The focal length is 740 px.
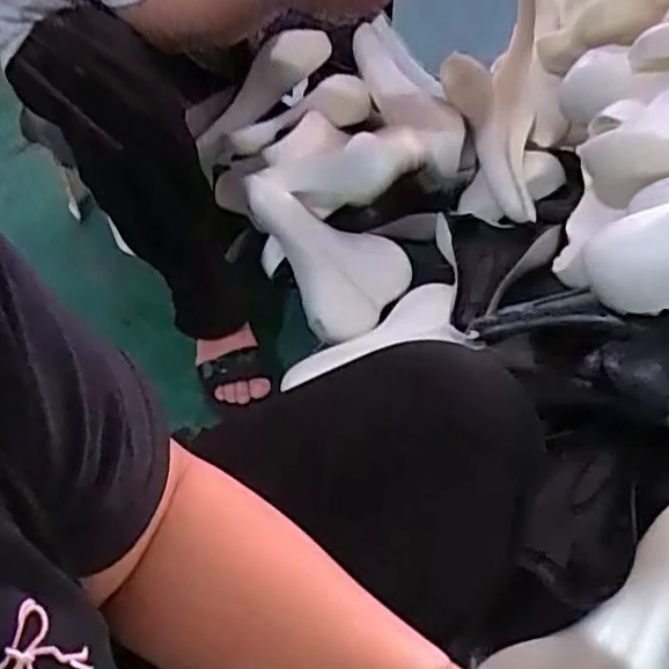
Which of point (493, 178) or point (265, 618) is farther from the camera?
point (493, 178)

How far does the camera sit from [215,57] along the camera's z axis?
99.3cm

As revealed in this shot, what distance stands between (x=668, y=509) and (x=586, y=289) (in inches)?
9.51

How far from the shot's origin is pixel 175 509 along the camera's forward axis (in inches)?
13.60

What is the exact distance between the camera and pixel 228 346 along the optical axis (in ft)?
2.959

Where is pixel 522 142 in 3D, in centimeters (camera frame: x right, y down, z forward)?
(26.1, -26.5, 103.9)

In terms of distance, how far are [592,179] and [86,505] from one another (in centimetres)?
65.3

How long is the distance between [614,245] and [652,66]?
0.801 ft

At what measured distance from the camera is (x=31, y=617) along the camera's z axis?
0.792ft

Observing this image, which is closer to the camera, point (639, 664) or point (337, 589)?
point (337, 589)

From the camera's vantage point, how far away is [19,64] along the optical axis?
0.935m

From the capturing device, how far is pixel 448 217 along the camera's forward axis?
954mm

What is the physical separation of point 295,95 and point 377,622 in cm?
87.1

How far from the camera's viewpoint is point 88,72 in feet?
2.950

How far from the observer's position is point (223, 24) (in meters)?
0.932

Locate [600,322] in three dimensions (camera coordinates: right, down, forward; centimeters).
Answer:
(24.1, -1.1, 67.4)

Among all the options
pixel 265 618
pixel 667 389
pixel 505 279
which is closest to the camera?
pixel 265 618

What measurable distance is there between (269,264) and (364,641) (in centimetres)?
72.4

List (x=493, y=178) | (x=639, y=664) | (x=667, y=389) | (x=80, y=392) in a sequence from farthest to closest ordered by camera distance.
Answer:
(x=493, y=178) → (x=667, y=389) → (x=639, y=664) → (x=80, y=392)

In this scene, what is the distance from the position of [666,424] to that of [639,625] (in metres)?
0.165

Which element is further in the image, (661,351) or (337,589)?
(661,351)

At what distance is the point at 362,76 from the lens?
98.2 cm

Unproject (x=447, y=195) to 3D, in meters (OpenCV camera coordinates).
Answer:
(0.158, -0.194, 1.045)
